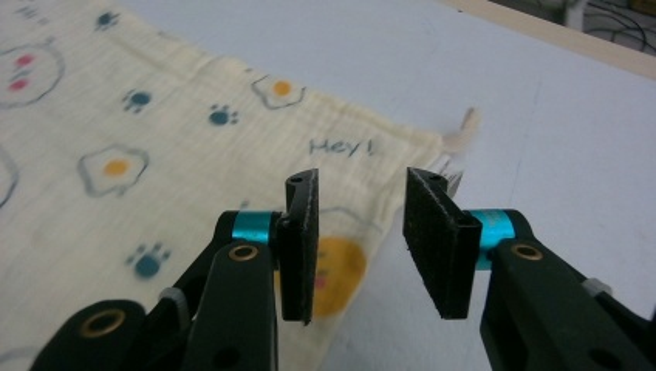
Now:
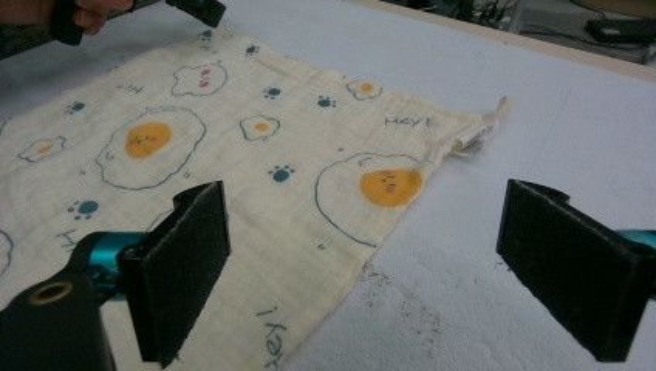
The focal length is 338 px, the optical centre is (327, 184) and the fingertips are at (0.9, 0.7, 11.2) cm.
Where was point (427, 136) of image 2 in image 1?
[370, 174]
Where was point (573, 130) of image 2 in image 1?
[551, 150]
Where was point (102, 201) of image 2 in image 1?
out of view
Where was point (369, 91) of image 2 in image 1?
[285, 95]
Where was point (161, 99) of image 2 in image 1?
out of view
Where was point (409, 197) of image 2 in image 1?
[348, 294]
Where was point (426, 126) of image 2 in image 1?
[367, 154]
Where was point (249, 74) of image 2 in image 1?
[100, 66]
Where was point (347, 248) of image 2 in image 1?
out of view
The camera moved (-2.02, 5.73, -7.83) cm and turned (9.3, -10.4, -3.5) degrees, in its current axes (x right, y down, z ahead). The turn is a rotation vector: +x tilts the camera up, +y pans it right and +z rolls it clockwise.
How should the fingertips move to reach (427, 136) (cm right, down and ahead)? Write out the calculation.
In image 1: (370, 174)
Lens distortion: small
Without the rotation = (370, 174) rotated by (-9.3, 10.4, 3.5) degrees = (434, 235)
Parallax in y = 235 − 136 = 99 px
Pixels from centre = 235 − 184 = 51 px
Depth = (focal length × move down − pixels from centre × move ahead) ÷ parallax = (338 × 5.73 − 51 × (-7.83)) ÷ 99 = (1936.74 − (-399.33)) ÷ 99 = 2336.07 ÷ 99 = 23.6 cm
Right of the camera = (x − centre x) × depth ÷ focal length = (427 − 327) × 23.6 ÷ 338 = 7.0 cm
Down from the camera = (y − centre y) × depth ÷ focal length = (136 − 184) × 23.6 ÷ 338 = -3.4 cm
From the fingertips = (right, down, depth) − fingertips = (7.0, -3.4, 23.6) − (0.9, 0.7, 11.2) = (6.1, -4.1, 12.4) cm
Would the fingertips close on that exact spot? no
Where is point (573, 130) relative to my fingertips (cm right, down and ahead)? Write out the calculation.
In image 1: (551, 150)
Lens distortion: small
Without the rotation = (551, 150) rotated by (-9.3, 10.4, 3.5) degrees = (653, 222)
Parallax in y = 222 − 130 = 92 px
Pixels from centre = 222 − 184 = 38 px
Depth = (focal length × move down − pixels from centre × move ahead) ÷ parallax = (338 × 5.73 − 38 × (-7.83)) ÷ 92 = (1936.74 − (-297.54)) ÷ 92 = 2234.28 ÷ 92 = 24.3 cm
Right of the camera ≈ 17.9 cm
Down from the camera ≈ -4.0 cm
From the fingertips = (right, down, depth) − fingertips = (17.9, -4.0, 24.3) − (0.9, 0.7, 11.2) = (17.0, -4.7, 13.1) cm
Would the fingertips close on that exact spot? no
